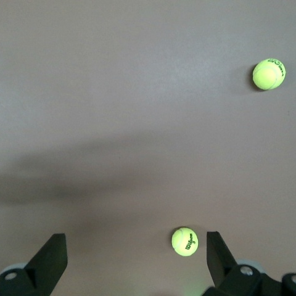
The real-world width of the tennis ball near (185, 241) is close to 3 inches.
The range from the camera to the tennis ball near (185, 241) is 24 inches.
